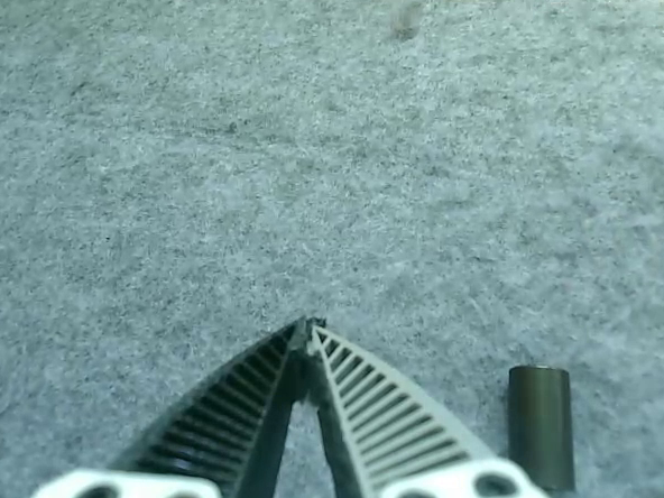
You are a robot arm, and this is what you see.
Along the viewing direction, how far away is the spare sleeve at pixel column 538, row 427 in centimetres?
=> 14.7 centimeters
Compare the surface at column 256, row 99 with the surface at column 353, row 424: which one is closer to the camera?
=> the surface at column 353, row 424
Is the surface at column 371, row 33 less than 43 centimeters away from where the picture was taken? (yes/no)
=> yes
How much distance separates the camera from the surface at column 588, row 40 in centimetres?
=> 22.1 centimeters
